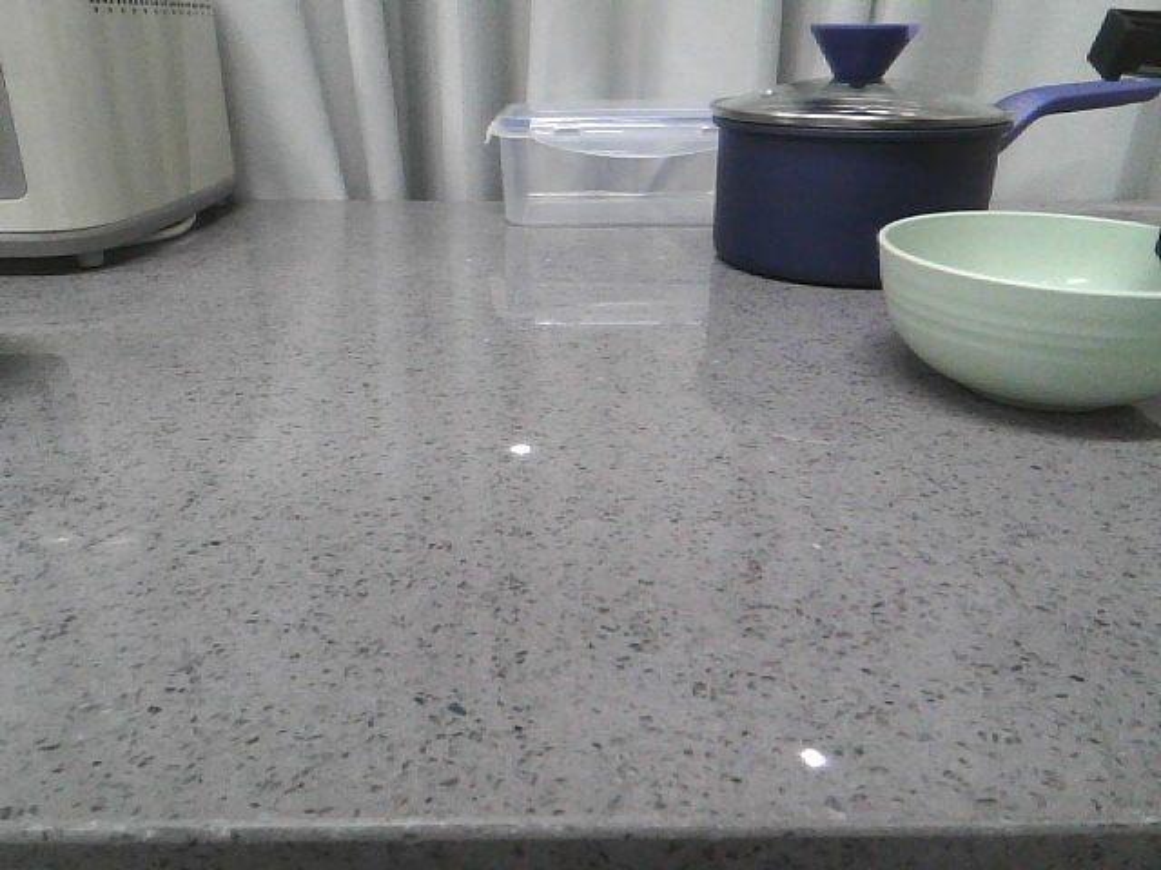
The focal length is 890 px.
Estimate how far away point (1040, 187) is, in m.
0.772
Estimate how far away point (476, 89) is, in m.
0.745
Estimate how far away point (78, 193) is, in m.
0.503
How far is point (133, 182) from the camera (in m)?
0.536
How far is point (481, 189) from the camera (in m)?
0.777
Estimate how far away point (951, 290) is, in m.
0.313
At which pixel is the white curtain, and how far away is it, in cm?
(334, 100), 78.8 cm
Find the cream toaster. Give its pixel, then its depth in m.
(117, 133), 0.519 m
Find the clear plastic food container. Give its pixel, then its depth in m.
(526, 135), 0.619 m
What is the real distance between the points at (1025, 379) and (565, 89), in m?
0.524
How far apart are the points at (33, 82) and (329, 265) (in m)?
0.305
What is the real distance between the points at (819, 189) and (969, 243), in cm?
9.9
